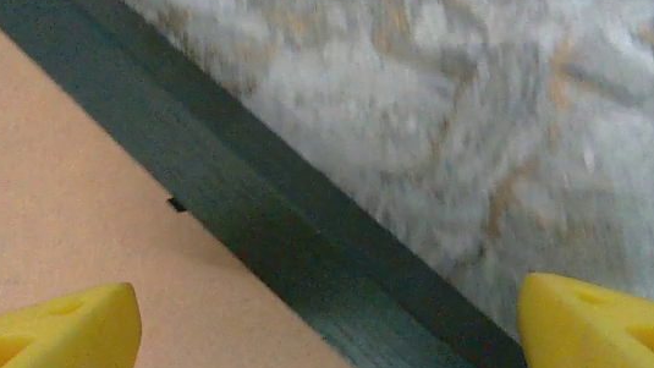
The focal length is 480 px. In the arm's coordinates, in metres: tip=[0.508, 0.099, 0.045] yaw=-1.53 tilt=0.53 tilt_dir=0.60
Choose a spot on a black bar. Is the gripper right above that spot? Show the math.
Black bar: at (353, 283)
Spot straight below the gripper: (335, 292)
Offset right in the picture: about 0.004 m
Offset up in the picture: about 0.002 m
Picture right, in the arm's axes = (cos(yaw), sin(yaw)) = (cos(-1.53), sin(-1.53)) = (0.041, -0.999)
Picture up, in the arm's axes = (-sin(yaw), cos(yaw)) = (0.999, 0.041)
Move = offset right * picture right + offset up * picture up = 0.004 * (0.041, -0.999) + 0.002 * (0.999, 0.041) = (0.002, -0.004) m
New position = tip + move = (0.508, 0.099) + (0.002, -0.004) = (0.510, 0.095) m
Length of the move = sqrt(0.002^2 + (-0.004)^2) = 0.004 m
Lined up (within 0.02 m)? 0.004 < 0.02, so yes
